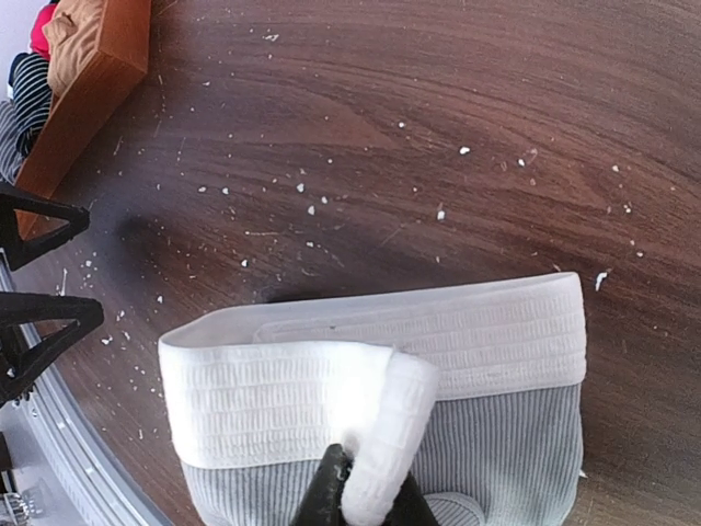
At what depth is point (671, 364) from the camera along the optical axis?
91 millimetres

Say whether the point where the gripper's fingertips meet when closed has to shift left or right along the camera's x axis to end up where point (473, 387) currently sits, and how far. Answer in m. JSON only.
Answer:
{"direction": "right", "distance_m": 0.038}

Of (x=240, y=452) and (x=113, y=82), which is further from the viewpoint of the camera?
(x=113, y=82)

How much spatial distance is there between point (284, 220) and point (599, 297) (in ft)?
0.425

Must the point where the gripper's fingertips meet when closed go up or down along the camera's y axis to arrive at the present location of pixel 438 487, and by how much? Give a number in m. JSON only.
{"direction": "down", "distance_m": 0.025}

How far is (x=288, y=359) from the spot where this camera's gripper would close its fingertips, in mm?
35

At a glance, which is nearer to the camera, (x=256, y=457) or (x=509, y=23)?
(x=256, y=457)

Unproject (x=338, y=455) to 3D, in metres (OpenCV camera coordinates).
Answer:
(-0.004, 0.048, 0.084)

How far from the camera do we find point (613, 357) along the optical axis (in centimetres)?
10.1

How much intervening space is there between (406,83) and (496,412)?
129mm

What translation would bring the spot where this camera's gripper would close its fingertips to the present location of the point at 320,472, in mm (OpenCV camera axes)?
(-10, -6, -17)

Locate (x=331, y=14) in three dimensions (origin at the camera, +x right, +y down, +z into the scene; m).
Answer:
(-0.012, -0.124, 0.160)

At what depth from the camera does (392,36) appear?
0.476 ft

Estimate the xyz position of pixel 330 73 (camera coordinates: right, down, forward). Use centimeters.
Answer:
(-1.2, -8.6, 15.8)

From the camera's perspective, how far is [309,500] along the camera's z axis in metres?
0.065

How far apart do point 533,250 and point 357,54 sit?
114 millimetres

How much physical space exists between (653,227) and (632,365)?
0.047m

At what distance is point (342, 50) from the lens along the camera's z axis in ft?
0.511

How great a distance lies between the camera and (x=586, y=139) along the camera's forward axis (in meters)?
0.109

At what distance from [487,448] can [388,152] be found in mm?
115

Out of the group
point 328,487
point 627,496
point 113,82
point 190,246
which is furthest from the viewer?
point 113,82

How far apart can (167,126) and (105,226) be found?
9.5cm

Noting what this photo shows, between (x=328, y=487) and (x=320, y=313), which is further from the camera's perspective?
(x=320, y=313)

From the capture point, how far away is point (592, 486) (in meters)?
0.099

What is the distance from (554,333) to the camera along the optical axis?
0.336ft

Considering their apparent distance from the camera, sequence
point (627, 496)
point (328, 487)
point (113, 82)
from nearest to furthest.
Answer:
point (328, 487)
point (627, 496)
point (113, 82)

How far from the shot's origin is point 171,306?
19.4 centimetres
